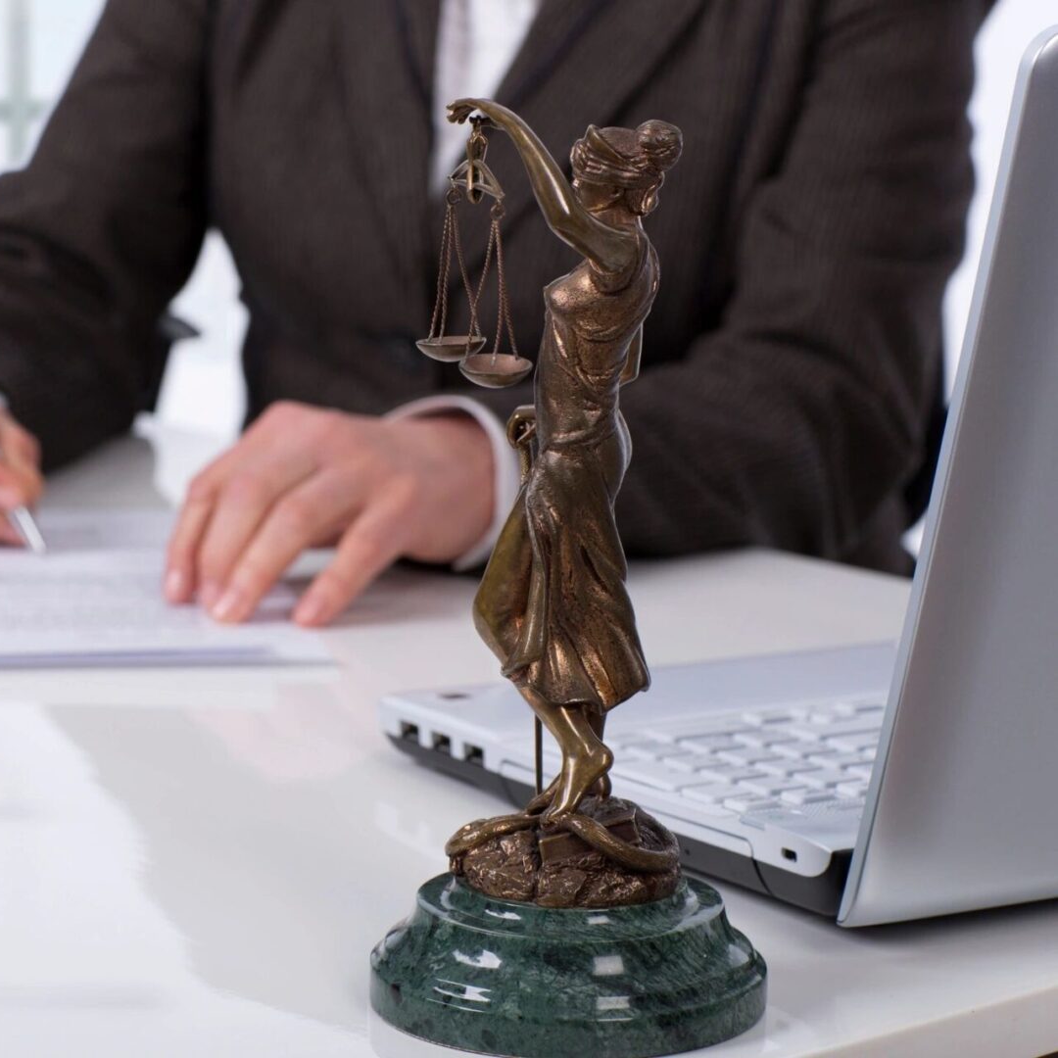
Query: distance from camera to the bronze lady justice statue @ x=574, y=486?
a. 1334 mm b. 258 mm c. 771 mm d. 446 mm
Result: c. 771 mm
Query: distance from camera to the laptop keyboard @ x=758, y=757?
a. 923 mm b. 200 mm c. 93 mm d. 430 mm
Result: a. 923 mm
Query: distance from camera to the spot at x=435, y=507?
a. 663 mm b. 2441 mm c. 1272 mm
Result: c. 1272 mm
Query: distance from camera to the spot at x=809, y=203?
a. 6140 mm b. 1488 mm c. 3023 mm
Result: b. 1488 mm
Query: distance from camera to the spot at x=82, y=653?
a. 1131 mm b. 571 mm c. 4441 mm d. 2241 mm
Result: a. 1131 mm
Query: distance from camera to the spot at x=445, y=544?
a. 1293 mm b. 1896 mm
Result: a. 1293 mm
